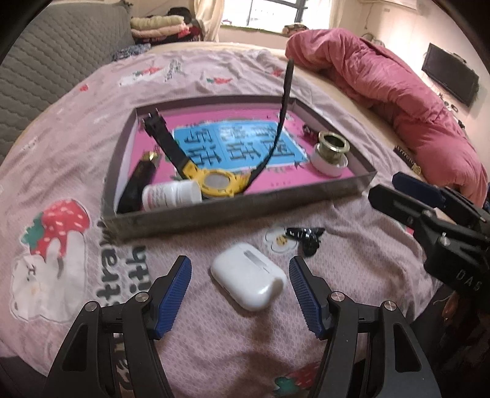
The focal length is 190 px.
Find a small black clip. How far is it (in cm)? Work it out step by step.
Pixel: (306, 237)
Endpoints: (305, 227), (305, 257)
Size in the image = 257 - 227 = 30 px
Physical size ~ 2.9 cm
Distance from the camera = focal length * physical size / size in the image = 190 * 2.9 / 30 = 18.4 cm
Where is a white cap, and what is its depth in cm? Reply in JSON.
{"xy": [326, 167], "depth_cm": 21.3}
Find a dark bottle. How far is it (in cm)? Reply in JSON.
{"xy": [138, 184], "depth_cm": 15.4}
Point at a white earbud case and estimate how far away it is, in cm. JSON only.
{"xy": [249, 276], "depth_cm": 13.2}
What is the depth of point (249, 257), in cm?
14.6
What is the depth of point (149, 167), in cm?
17.0
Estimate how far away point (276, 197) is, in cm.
16.3
